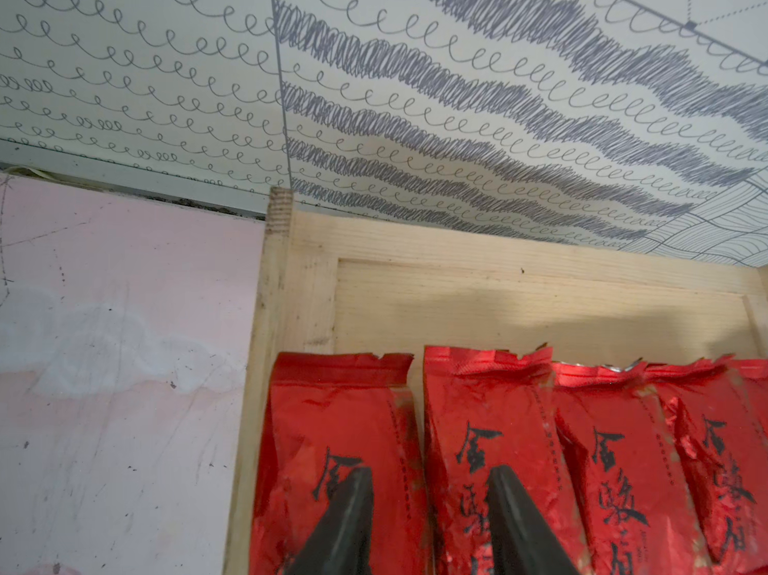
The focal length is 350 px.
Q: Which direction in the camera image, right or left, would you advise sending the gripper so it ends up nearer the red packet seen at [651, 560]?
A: right
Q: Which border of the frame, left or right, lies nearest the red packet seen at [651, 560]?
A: right
